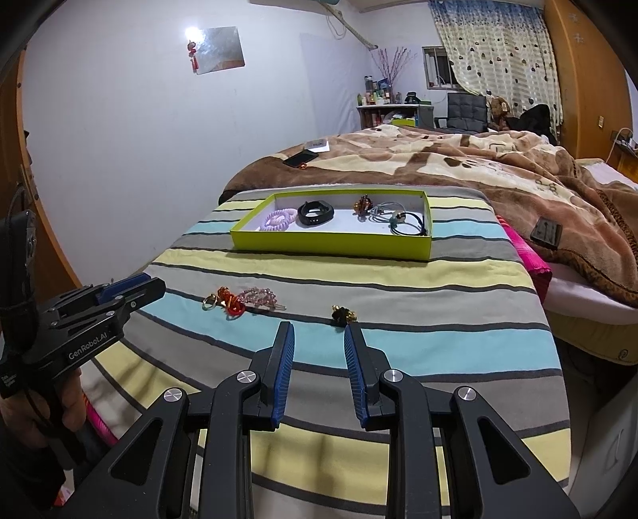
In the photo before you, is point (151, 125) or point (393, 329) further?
point (151, 125)

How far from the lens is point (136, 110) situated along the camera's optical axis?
941 millimetres

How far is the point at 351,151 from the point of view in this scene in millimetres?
1021

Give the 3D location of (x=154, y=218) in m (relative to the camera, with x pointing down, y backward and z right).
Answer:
(-0.320, -1.308, -1.049)

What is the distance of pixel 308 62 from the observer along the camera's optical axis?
1639 millimetres

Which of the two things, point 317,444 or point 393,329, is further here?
point 393,329

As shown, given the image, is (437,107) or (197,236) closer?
(197,236)

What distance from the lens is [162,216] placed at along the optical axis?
52.90 inches

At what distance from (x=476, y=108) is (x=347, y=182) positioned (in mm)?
2158

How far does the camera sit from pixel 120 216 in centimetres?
112.8

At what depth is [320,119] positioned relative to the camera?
2.002 meters

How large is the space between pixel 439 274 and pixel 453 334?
8.1 centimetres

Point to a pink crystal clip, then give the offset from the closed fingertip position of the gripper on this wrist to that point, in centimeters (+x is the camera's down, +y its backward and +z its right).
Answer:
[259, 298], offset (-0.4, -13.0, -6.3)

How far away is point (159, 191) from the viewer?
1.271 m

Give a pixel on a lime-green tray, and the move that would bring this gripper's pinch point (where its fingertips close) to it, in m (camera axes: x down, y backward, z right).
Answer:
(331, 246), offset (-0.063, -0.174, 0.016)

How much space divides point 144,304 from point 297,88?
2189mm

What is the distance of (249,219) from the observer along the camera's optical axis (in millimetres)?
390

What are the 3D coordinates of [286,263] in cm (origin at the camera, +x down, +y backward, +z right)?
(-0.6, -31.2, -3.9)

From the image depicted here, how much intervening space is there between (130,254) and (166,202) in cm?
41.4

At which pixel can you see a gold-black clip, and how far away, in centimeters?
(344, 314), 21.6 centimeters

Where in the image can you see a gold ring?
(209, 302)
